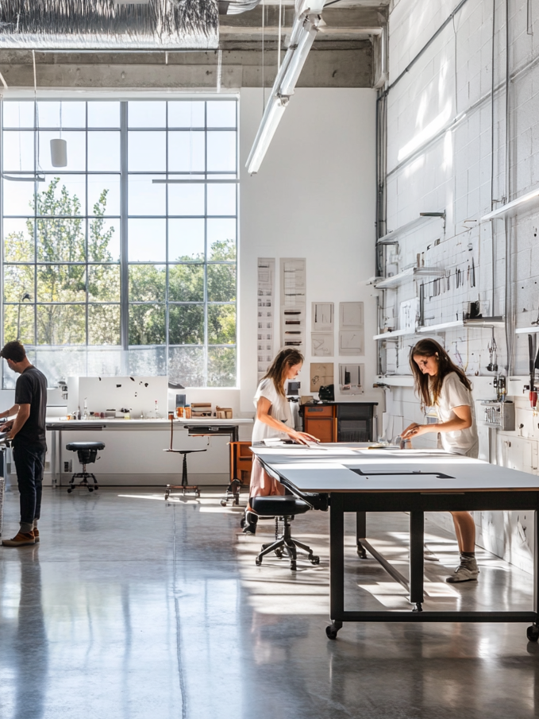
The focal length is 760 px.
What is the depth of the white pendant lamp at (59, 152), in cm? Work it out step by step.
Edges: (58, 138), (58, 167)
Actual size ~ 33.7 cm
Size in the image = 167 - 138 = 29 px
Depth = focal length * actual size / size in the image = 760 * 33.7 / 29 = 883.2 cm
